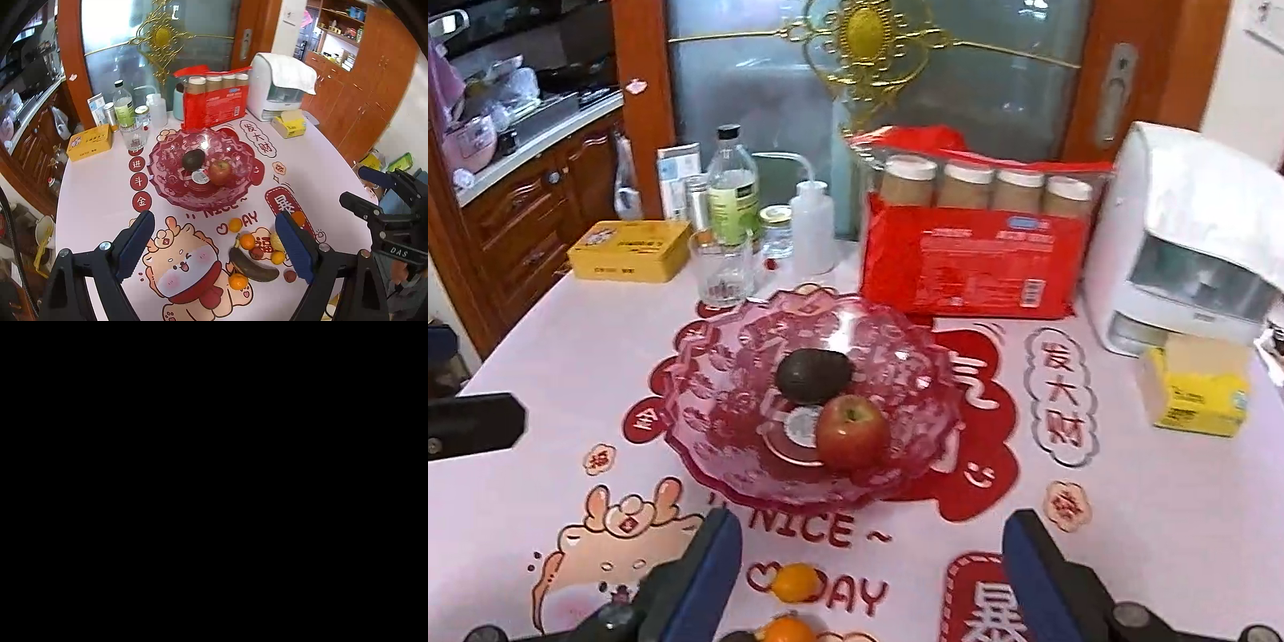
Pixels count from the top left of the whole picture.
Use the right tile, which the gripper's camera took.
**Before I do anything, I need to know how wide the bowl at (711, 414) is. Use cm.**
Roughly 26.8 cm.

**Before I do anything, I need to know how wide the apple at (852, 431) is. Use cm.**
Roughly 6.4 cm.

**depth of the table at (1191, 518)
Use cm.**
Roughly 42.4 cm.

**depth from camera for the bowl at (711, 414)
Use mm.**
Roughly 449 mm.

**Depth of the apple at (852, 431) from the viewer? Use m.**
Roughly 0.410 m.

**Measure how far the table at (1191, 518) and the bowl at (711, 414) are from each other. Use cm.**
Roughly 50.4 cm.

